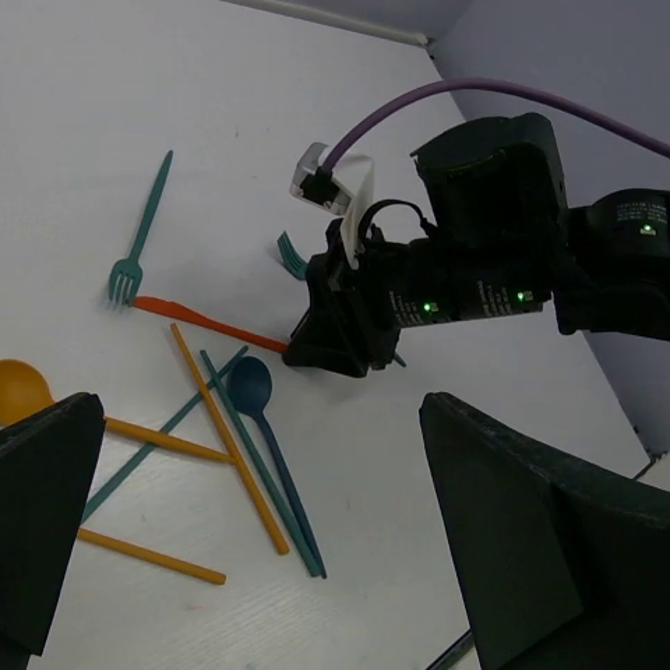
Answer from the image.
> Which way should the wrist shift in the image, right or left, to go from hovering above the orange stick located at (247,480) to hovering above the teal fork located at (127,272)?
Left.
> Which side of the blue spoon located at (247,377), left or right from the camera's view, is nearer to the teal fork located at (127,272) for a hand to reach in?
Left.
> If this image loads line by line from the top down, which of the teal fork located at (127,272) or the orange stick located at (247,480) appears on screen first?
The teal fork.
